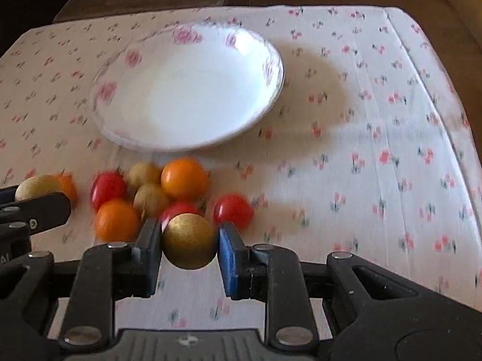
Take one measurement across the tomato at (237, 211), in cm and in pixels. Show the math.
Actual span: about 2.9 cm
Opposite edges: (214, 206), (253, 215)
Span in the image = sqrt((253 - 214)^2 + (215 - 206)^2) = 40 px
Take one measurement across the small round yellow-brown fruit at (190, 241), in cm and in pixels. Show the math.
Actual span: about 2.1 cm
Opposite edges: (190, 213), (190, 269)
Span in the image = 269 - 213 = 56 px
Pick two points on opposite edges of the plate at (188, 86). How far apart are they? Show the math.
Actual span: about 18.2 cm
Opposite edges: (92, 108), (282, 64)
Span in the image = sqrt((282 - 92)^2 + (108 - 64)^2) = 195 px
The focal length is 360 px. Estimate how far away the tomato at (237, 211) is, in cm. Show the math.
Distance = focal length * actual span / span in the image = 360 * 2.9 / 40 = 26.1 cm
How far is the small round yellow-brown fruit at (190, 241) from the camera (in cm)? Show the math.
Distance = focal length * actual span / span in the image = 360 * 2.1 / 56 = 13.5 cm
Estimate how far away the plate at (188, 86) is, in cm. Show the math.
Distance = focal length * actual span / span in the image = 360 * 18.2 / 195 = 33.6 cm
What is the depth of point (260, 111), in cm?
28.6
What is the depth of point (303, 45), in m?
0.385
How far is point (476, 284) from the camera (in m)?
0.184
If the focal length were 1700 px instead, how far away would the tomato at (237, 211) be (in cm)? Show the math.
Distance = focal length * actual span / span in the image = 1700 * 2.9 / 40 = 123.2 cm
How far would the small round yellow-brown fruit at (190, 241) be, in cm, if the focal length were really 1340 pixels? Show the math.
Distance = focal length * actual span / span in the image = 1340 * 2.1 / 56 = 50.2 cm
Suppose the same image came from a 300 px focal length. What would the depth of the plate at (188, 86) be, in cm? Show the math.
Distance = focal length * actual span / span in the image = 300 * 18.2 / 195 = 28.0 cm
